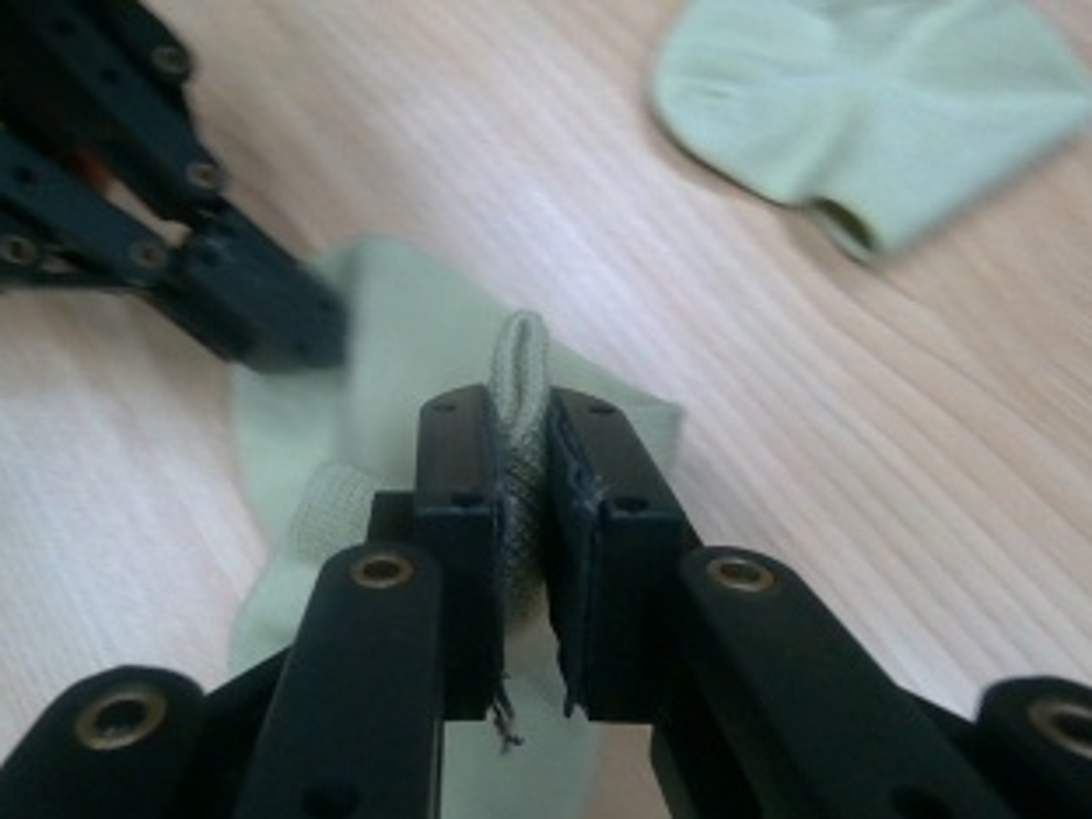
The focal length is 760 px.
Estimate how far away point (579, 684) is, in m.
0.080
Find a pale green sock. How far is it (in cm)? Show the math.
Location: (869, 106)
Opposite edges: (666, 129), (1083, 129)
Apparent span = 1083 - 666 = 417 px
Real span ≈ 10.5 cm
Depth = focal length × real span / apparent span = 760 × 10.5 / 417 = 19.1 cm
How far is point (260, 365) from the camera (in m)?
0.167
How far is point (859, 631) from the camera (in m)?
0.167
